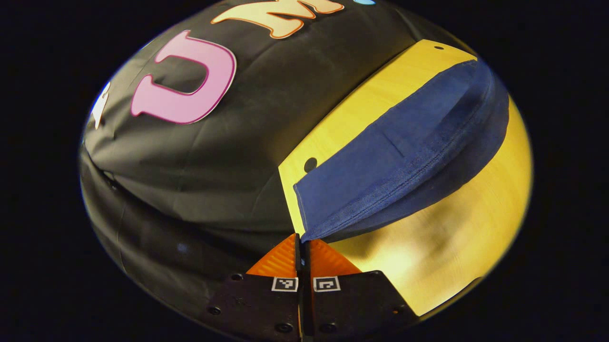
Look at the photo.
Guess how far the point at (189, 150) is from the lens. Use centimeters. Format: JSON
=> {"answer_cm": 36.2}
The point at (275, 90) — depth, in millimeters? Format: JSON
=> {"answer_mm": 356}
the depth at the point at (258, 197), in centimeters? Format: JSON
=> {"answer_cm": 65.1}
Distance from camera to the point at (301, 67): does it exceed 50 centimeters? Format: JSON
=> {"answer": false}
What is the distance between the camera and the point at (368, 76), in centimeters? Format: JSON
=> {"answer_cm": 41.1}
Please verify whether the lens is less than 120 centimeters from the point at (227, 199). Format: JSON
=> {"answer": true}
